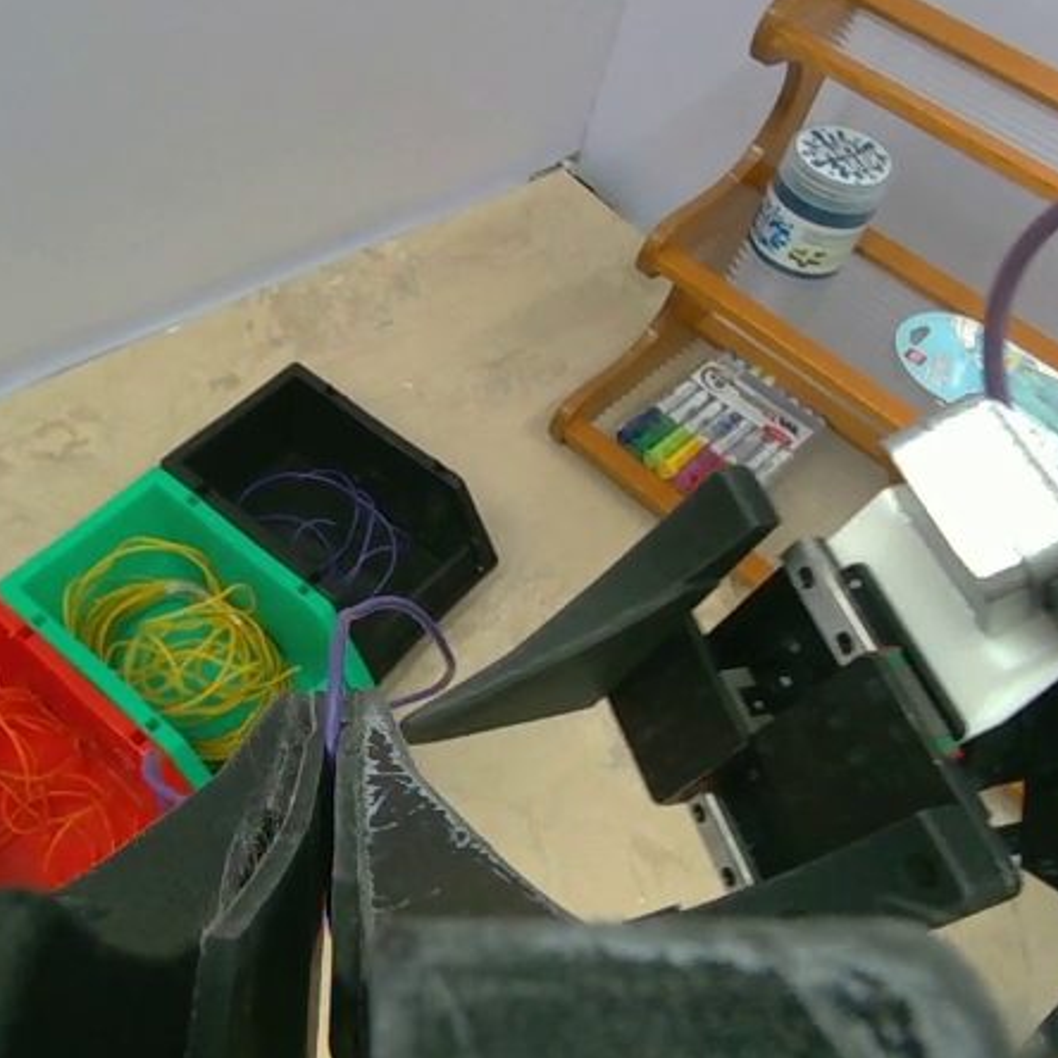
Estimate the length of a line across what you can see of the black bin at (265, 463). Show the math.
Actual size ~ 18.5 cm
Edges: (231, 409), (463, 593)
Apparent size = sqrt((463 - 231)**2 + (593 - 409)**2) = 296 px
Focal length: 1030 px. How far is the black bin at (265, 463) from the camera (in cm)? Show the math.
Depth = focal length * actual size / apparent size = 1030 * 18.5 / 296 = 64.4 cm
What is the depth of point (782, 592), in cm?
28.2
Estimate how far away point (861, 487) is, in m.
0.74
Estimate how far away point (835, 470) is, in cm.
75.0
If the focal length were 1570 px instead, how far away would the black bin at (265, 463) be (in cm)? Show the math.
Depth = focal length * actual size / apparent size = 1570 * 18.5 / 296 = 98.1 cm
